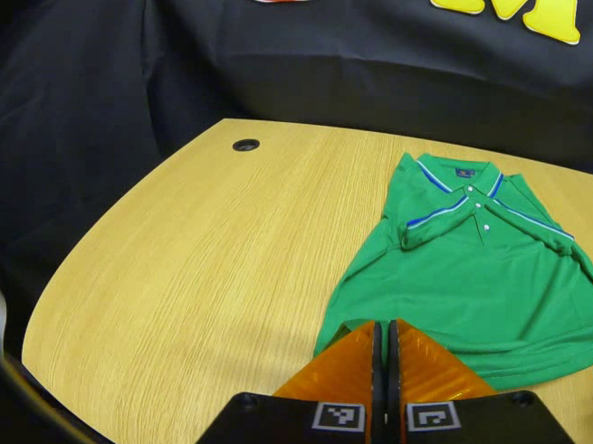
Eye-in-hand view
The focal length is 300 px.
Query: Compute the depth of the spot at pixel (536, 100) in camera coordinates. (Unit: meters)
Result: 0.386 m.
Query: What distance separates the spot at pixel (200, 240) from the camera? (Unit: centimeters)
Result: 33.5 cm.
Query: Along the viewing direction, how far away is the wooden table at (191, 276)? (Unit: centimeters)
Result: 29.3 cm.
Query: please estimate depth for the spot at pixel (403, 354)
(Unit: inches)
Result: 4.2 in.
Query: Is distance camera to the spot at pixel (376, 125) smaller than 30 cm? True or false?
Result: False.
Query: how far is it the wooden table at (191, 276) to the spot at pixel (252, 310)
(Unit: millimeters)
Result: 83 mm.
